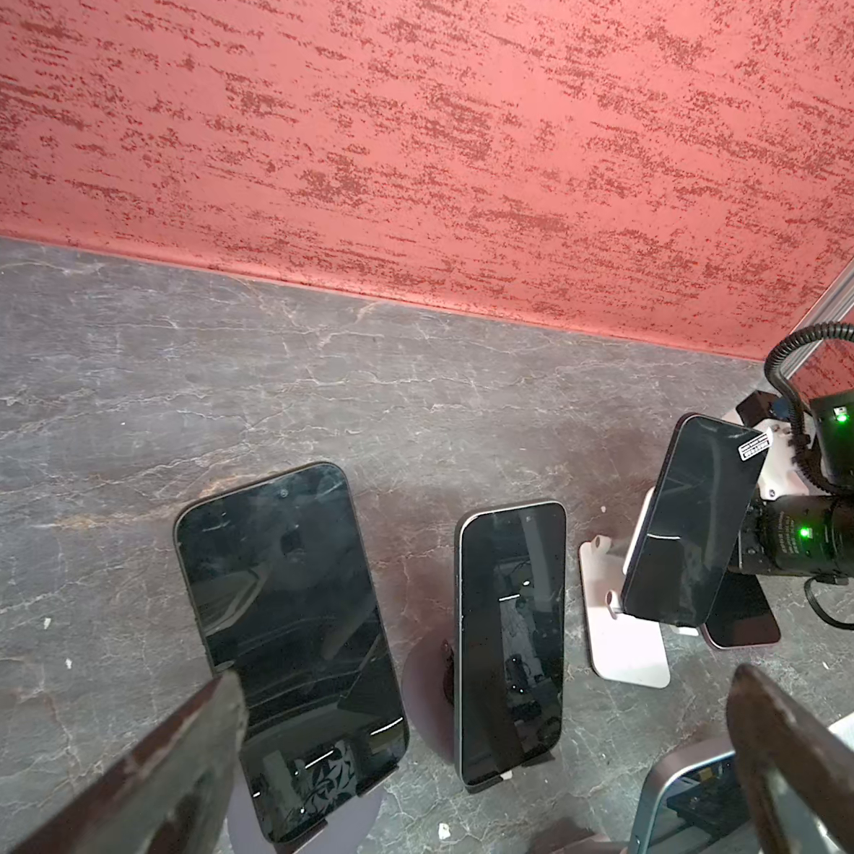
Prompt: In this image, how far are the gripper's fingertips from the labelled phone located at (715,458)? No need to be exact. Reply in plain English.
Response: 29 centimeters from the fingertips.

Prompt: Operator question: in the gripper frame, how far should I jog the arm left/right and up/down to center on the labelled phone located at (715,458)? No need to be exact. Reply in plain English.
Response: The gripper should go 16 centimeters right and 9 centimeters down.

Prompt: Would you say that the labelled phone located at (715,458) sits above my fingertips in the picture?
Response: Yes.

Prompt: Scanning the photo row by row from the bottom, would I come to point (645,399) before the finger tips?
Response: No.

